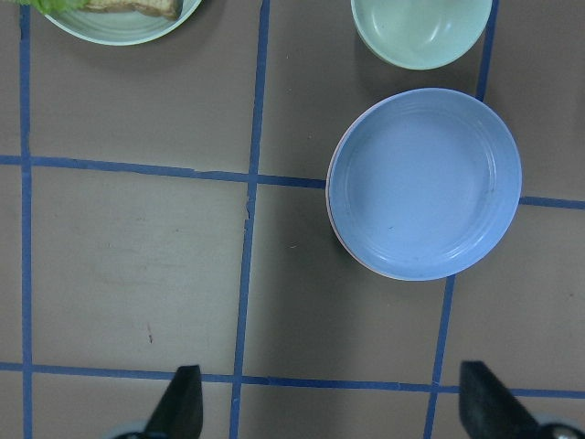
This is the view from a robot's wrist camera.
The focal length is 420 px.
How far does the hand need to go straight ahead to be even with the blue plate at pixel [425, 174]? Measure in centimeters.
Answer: approximately 33.0 cm
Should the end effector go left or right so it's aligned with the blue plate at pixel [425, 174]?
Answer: right
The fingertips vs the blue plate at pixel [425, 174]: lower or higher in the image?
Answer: lower
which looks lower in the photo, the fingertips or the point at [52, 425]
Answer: the point at [52, 425]
